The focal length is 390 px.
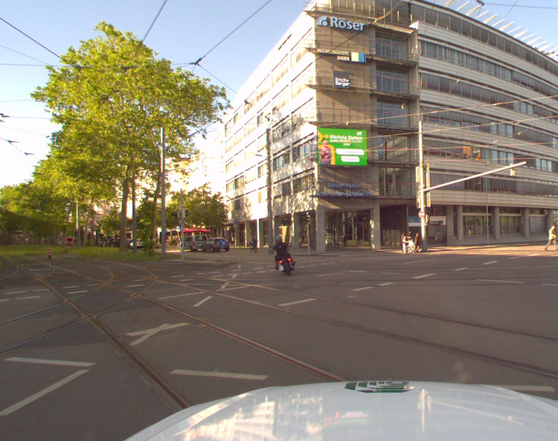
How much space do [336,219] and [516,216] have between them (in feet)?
72.1

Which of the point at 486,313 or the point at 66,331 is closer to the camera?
the point at 486,313

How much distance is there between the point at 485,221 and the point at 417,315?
1748 inches

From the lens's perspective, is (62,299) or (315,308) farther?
(62,299)

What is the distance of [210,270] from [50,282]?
216 inches

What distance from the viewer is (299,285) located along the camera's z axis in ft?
37.6

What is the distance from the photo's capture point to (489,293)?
8060mm

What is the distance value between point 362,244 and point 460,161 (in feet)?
44.2

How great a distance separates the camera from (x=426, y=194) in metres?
33.4

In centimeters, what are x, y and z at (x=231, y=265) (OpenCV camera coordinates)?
(-222, 230, 2125)

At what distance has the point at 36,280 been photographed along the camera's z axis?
17.8 metres

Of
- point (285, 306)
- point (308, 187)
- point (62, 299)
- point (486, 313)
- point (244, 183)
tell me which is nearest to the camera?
point (486, 313)

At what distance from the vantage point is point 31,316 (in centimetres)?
890

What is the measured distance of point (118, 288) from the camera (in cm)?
1333

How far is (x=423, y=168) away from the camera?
33.2 meters

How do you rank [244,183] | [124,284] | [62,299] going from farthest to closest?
[244,183] → [124,284] → [62,299]

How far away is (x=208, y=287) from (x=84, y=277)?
7.79 m

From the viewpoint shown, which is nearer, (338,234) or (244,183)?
(338,234)

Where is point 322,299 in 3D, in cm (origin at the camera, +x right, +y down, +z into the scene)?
(102, 178, 889)

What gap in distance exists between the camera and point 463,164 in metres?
37.5

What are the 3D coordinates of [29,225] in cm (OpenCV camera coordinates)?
(-4681, 127, 9059)

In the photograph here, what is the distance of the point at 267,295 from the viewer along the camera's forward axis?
10025 mm

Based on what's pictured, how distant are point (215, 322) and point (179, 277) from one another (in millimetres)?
9399
